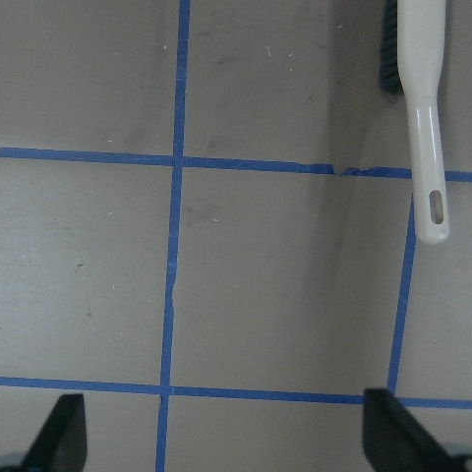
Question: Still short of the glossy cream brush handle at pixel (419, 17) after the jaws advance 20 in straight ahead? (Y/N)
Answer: N

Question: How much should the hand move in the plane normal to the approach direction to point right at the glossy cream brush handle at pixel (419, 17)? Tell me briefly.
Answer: It's 17.6 cm to the right and 21.5 cm up.

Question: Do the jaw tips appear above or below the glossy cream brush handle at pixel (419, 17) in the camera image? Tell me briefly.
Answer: In the camera image, the jaw tips are below the glossy cream brush handle at pixel (419, 17).

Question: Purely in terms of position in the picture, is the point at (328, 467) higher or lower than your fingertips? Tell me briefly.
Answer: In the picture, the point at (328, 467) appears lower than the fingertips.

